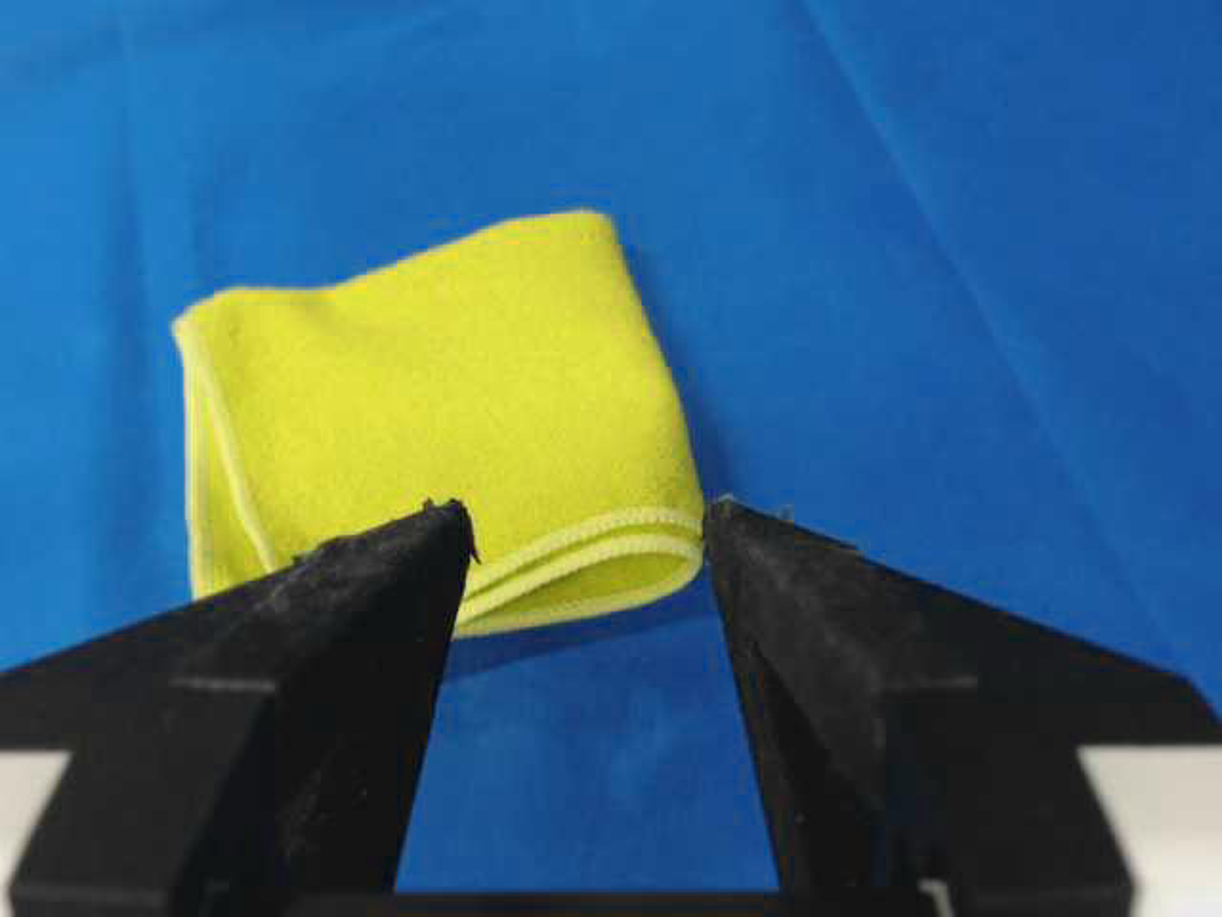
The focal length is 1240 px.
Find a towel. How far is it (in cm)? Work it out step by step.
Location: (485, 371)
Endpoints: (187, 491), (674, 393)
Apparent size = √((674 − 187)² + (491 − 393)²) = 497 px
True size ≈ 14.8 cm
Depth = focal length × true size ÷ apparent size = 1240 × 14.8 ÷ 497 = 36.9 cm
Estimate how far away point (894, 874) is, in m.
0.112
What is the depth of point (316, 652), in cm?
9.7
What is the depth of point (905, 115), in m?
0.476
